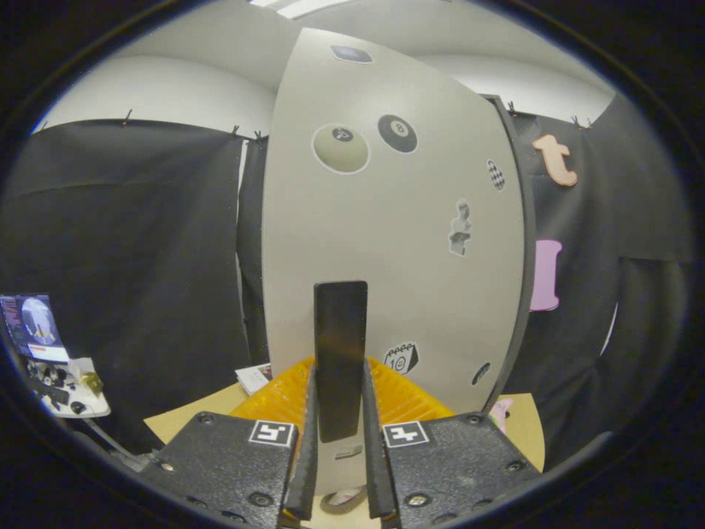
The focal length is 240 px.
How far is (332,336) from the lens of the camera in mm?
123

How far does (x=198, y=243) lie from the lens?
0.912m

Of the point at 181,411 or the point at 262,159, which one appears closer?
the point at 181,411

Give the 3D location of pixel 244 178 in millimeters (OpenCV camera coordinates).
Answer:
(-558, -530, 1105)

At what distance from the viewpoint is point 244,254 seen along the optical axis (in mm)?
1114

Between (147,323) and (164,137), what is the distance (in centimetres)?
94.4

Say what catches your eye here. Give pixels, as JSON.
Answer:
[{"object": "door", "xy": [375, 242]}]

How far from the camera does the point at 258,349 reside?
1.140 metres

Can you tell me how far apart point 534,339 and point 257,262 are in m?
1.292

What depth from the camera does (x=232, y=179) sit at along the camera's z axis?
104.5 centimetres

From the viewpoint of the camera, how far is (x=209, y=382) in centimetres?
89.3

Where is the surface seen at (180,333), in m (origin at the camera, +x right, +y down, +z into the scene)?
(-0.748, 0.337, 0.812)

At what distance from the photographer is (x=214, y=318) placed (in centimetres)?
96.6

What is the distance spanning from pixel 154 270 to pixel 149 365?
47.7 centimetres

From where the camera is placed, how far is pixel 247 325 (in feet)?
3.755

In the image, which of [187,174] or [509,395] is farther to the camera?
[187,174]

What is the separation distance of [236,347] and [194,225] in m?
0.718
